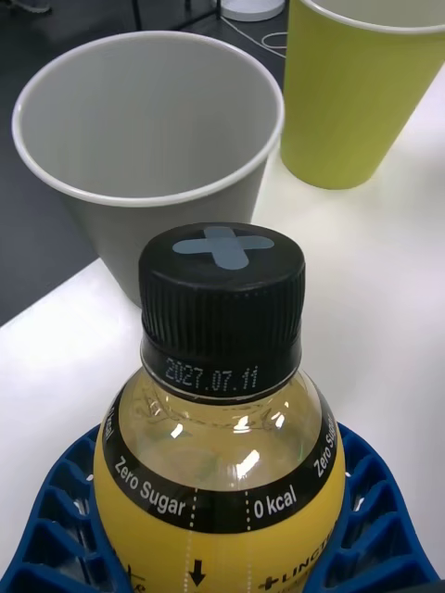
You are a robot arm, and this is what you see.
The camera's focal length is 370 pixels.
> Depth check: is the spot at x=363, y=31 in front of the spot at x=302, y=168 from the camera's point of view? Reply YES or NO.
YES.
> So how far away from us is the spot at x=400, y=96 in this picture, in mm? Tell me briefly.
Estimated at 409 millimetres.
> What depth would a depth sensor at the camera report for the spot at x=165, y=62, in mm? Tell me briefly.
The camera is 347 millimetres from the spot at x=165, y=62.
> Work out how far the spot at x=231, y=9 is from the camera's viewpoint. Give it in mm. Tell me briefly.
Close to 2060 millimetres.
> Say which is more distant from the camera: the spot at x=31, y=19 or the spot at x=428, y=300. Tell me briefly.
The spot at x=31, y=19 is deeper.
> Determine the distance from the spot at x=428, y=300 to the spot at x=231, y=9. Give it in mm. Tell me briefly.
Around 2308 millimetres, point to point.
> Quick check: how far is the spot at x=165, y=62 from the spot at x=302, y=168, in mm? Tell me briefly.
It comes to 260 millimetres.
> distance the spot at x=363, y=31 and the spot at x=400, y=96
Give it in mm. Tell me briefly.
Roughly 99 millimetres.
